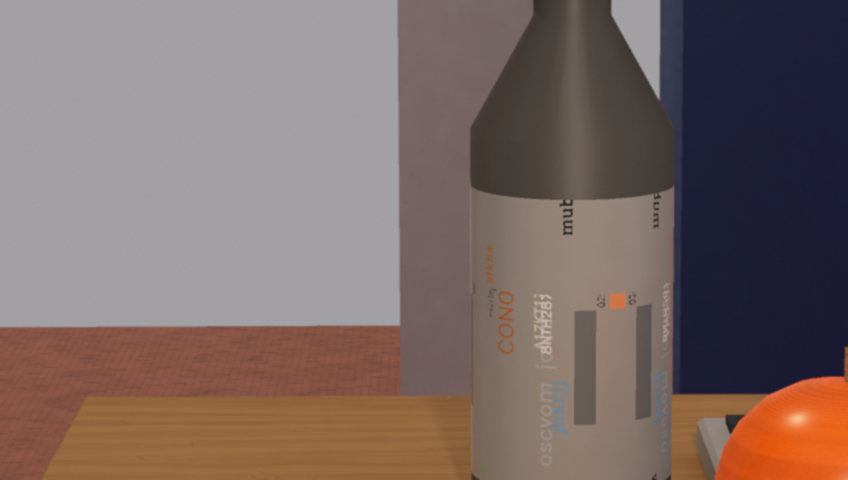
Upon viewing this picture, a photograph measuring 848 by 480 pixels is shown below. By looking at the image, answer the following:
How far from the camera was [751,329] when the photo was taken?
404.6cm

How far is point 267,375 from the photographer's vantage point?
16.581 feet

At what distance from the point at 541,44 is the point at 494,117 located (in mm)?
28

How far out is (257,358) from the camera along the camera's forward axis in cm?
519.2

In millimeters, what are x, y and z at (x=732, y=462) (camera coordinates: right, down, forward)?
(91, 65, 843)

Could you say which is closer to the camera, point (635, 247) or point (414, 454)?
point (635, 247)

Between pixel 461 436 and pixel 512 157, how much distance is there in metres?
0.18

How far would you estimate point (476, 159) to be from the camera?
3.115ft

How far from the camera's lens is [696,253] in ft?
13.21

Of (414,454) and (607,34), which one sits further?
(414,454)

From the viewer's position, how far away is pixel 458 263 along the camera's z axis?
4338mm

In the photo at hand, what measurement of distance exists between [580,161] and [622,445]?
9.6cm

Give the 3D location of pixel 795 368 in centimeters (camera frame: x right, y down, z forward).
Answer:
(52.5, 18.2, 405.6)

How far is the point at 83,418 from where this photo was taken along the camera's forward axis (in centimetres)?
112.0

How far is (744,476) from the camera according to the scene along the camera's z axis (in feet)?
2.74

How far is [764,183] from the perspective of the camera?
157.87 inches

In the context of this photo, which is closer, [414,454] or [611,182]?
[611,182]

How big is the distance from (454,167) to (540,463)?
337.1 centimetres

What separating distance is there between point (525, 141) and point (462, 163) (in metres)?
3.38

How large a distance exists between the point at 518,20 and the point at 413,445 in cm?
322.7

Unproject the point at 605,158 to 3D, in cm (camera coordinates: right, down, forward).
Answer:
(5.9, -2.6, 92.7)
